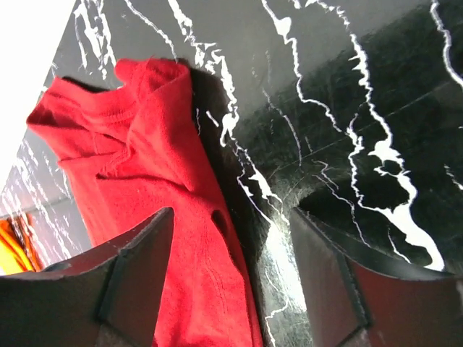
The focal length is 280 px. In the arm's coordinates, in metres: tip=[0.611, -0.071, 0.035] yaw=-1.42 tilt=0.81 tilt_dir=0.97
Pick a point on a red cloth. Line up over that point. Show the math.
Red cloth: pixel (121, 134)
Where the gripper would land: (255, 198)
Gap right in the picture: about -0.117 m
Gap up in the picture: about 0.027 m
Picture right, in the arm's axes = (cos(yaw), sin(yaw)) = (cos(-1.42), sin(-1.42)) = (0.150, -0.989)
Picture up, in the arm's axes = (-sin(yaw), cos(yaw)) = (0.989, 0.150)
Move = gap right * picture right + gap up * picture up = -0.117 * (0.150, -0.989) + 0.027 * (0.989, 0.150) = (0.009, 0.120) m
Target = tip + move = (0.611, -0.071) + (0.009, 0.120) = (0.620, 0.049) m
Distance to move = sqrt(0.009^2 + 0.120^2) = 0.120 m
Already lined up (within 0.02 m)? 0.120 >= 0.02, so no
